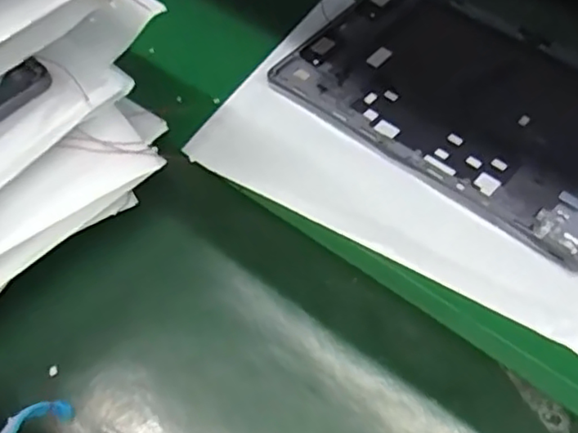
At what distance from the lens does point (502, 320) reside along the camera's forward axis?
0.342 meters

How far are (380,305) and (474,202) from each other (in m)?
0.102

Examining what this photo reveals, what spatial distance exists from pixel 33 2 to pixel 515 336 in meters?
0.293

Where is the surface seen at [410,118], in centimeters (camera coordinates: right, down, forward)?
(8.6, -6.8, 43.6)

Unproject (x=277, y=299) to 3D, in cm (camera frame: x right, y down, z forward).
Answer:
(-0.6, 4.8, 34.7)

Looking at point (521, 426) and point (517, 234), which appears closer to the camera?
point (521, 426)

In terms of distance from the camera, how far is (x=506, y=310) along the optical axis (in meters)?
0.346

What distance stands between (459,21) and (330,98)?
0.132 m

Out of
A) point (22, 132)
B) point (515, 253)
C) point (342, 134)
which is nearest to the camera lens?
point (22, 132)

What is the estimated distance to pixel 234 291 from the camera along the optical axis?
35.2 centimetres

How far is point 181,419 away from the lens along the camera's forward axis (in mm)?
322

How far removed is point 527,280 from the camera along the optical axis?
1.165 feet

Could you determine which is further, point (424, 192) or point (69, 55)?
point (424, 192)

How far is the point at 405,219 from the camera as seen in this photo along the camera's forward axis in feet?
1.280

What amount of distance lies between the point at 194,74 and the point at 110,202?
0.675 feet

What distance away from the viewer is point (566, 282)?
351mm

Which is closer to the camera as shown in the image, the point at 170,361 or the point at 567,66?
the point at 170,361

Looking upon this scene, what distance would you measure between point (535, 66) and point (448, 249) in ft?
0.573

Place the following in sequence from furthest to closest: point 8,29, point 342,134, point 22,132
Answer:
1. point 342,134
2. point 22,132
3. point 8,29

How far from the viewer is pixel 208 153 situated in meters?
0.428

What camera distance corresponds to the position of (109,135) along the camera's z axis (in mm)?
363

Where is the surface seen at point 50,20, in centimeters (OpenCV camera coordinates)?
(-10.9, -8.9, 29.9)
